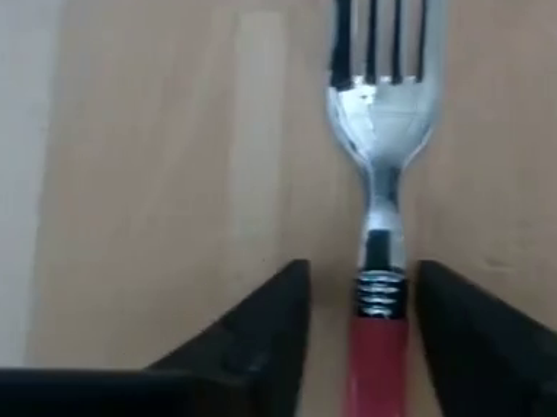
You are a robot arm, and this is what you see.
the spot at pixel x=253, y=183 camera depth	10.1 centimeters
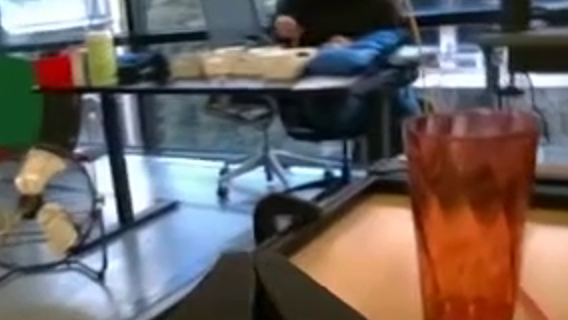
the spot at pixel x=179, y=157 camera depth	419.7 centimeters
